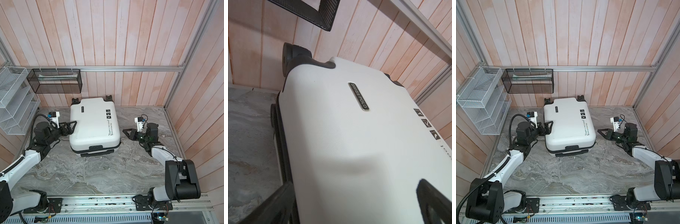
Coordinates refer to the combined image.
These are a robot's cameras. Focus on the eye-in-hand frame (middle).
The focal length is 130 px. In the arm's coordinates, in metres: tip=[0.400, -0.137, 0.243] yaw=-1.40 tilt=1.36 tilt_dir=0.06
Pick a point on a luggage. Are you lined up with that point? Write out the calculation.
Luggage: at (354, 135)
Where the gripper would land, going straight down: (342, 198)
Error right in the image ≈ 0.008 m
Error up in the image ≈ 0.065 m
Image right, in the arm's axes = (cos(yaw), sin(yaw)) = (cos(-1.40), sin(-1.40)) = (0.170, -0.985)
Image up, in the arm's axes = (-sin(yaw), cos(yaw)) = (0.985, 0.170)
Move = error right × image right + error up × image up = 0.008 × (0.170, -0.985) + 0.065 × (0.985, 0.170) = (0.065, 0.003) m
Target = tip + move = (0.400, -0.137) + (0.065, 0.003) = (0.465, -0.134) m
Distance to move = √(0.065² + 0.003²) = 0.065 m
Lined up (within 0.02 m)? 0.065 ≥ 0.02, so no
